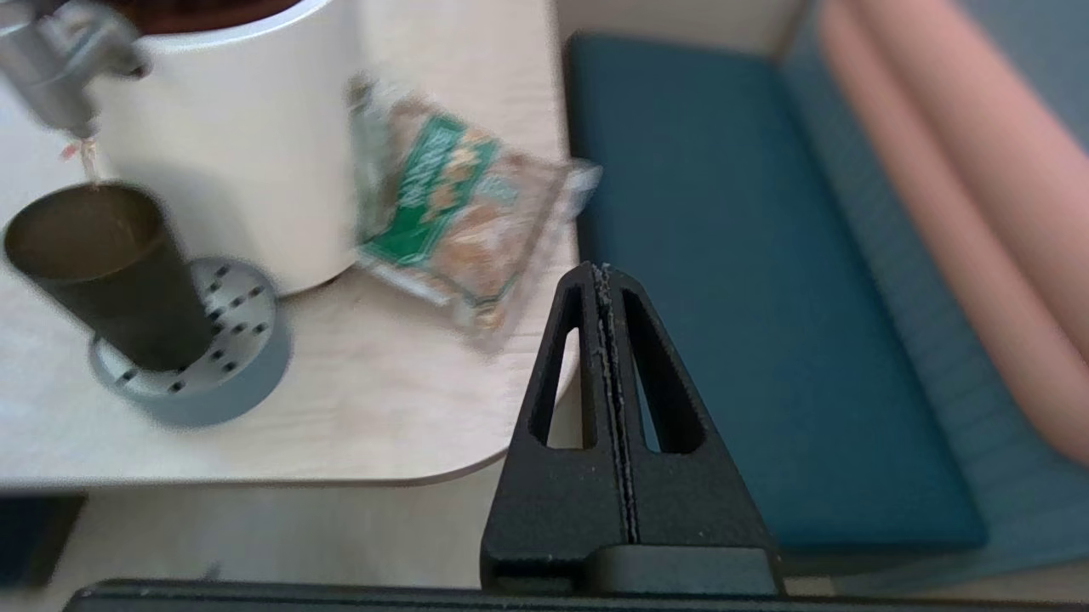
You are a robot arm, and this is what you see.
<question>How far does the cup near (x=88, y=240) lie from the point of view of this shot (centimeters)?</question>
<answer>31.0 centimeters</answer>
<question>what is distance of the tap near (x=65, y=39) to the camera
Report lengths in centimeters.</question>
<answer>25.0 centimeters</answer>
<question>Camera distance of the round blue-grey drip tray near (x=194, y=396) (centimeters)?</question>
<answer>36.6 centimeters</answer>
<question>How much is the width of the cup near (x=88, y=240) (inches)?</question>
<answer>2.8 inches</answer>
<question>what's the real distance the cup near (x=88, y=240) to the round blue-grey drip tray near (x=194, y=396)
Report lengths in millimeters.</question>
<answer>116 millimeters</answer>
